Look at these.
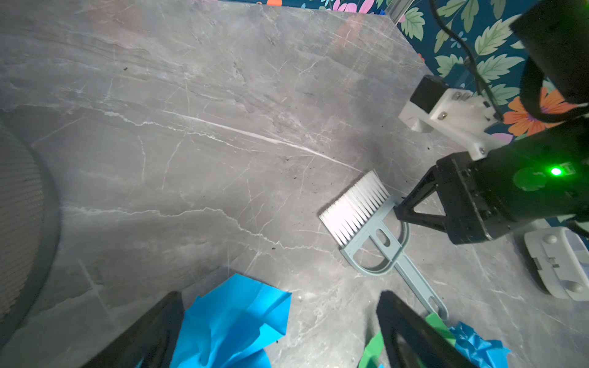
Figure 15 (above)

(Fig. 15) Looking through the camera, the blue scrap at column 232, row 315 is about 0.158 m away.
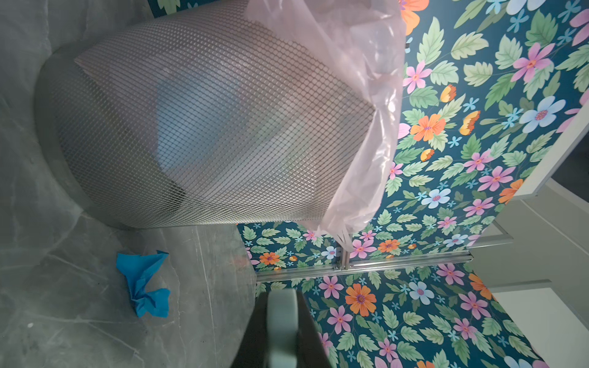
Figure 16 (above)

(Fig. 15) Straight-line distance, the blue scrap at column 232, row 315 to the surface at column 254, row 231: 0.065 m.
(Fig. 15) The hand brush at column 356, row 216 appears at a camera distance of 0.239 m.
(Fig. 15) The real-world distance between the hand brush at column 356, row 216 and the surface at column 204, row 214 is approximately 0.166 m.
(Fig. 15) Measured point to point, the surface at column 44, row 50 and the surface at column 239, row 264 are 0.262 m apart.
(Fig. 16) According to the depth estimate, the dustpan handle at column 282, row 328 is 0.068 m from the camera.
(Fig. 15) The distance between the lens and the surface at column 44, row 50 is 0.193 m.
